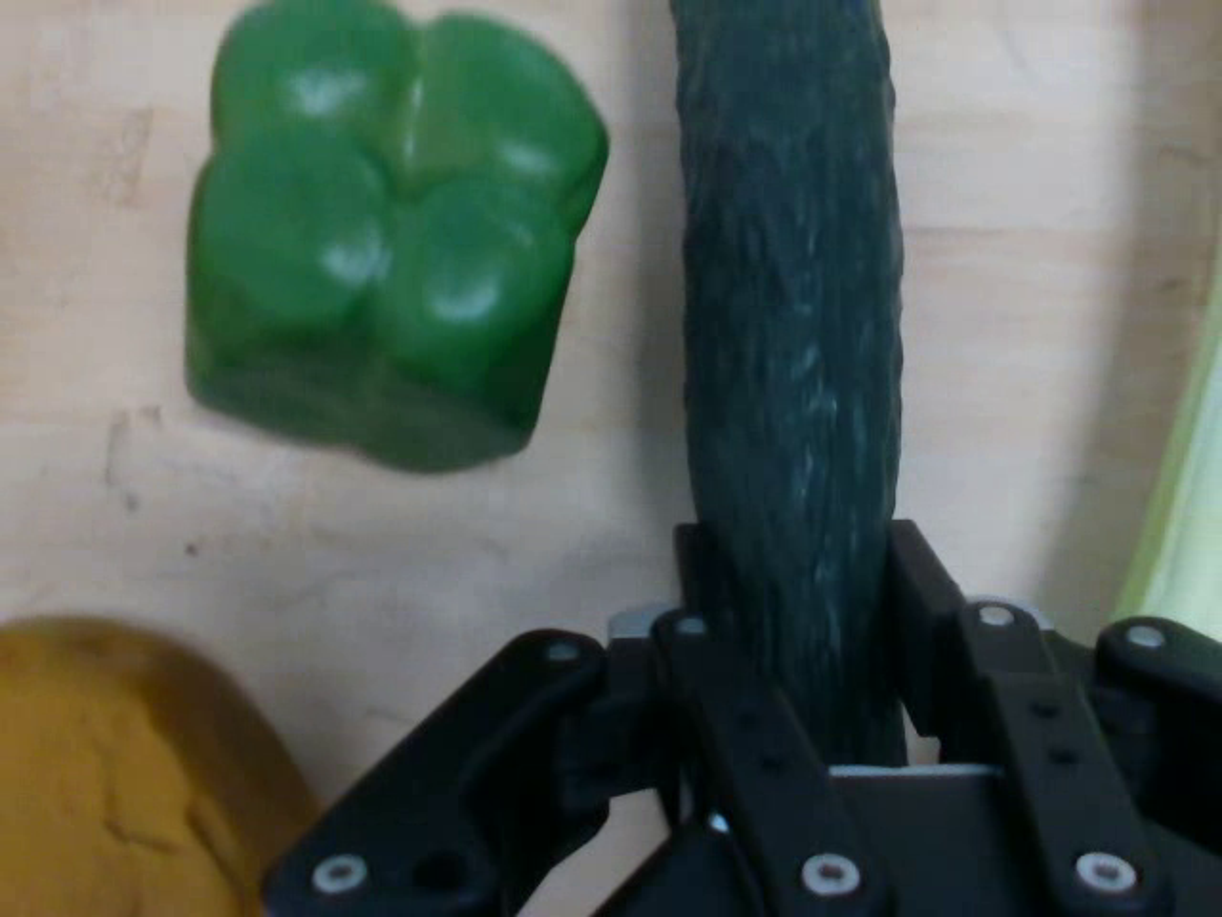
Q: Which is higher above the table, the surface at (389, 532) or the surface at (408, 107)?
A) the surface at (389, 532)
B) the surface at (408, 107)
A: B) the surface at (408, 107)
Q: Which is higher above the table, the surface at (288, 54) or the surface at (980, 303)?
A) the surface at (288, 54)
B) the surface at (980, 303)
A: A) the surface at (288, 54)
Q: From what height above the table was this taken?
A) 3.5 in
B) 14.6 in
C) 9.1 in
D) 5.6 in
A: C) 9.1 in
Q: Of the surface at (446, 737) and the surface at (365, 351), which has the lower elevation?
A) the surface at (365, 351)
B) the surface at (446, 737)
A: A) the surface at (365, 351)
